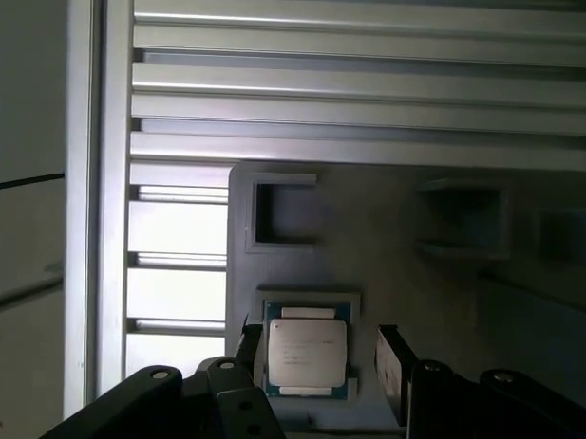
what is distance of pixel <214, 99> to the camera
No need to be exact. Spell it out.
twenty-two centimetres
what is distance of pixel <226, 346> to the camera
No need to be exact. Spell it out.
twenty-two centimetres
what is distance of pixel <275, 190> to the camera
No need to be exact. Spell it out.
twenty-one centimetres
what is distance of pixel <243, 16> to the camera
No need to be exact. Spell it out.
twenty-two centimetres
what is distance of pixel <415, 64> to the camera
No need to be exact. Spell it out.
twenty-two centimetres
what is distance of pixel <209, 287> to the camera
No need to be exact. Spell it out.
twenty-two centimetres
